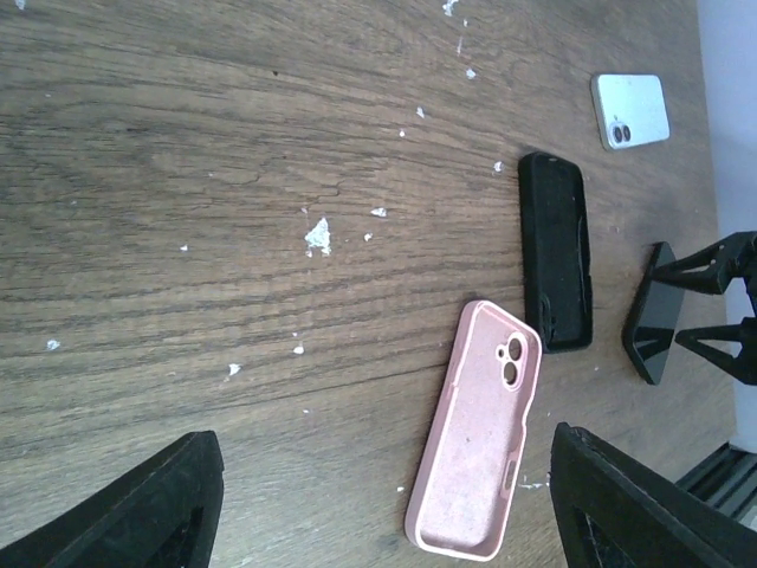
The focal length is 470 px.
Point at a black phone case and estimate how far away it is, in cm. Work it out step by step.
Location: (552, 204)
Edge pixels: (551, 156), (561, 351)
Apparent size = √((561 - 551)² + (351 - 156)²) = 195 px
True size ≈ 15.4 cm
Distance = focal length · true size / apparent size = 470 · 15.4 / 195 = 37.1 cm
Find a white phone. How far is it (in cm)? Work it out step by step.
Location: (629, 101)
Edge pixels: (624, 75), (637, 145)
Apparent size = √((637 - 624)² + (145 - 75)²) = 71 px
True size ≈ 7.0 cm
Distance = focal length · true size / apparent size = 470 · 7.0 / 71 = 46.3 cm
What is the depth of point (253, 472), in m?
0.209
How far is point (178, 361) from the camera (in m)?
0.193
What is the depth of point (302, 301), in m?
0.230
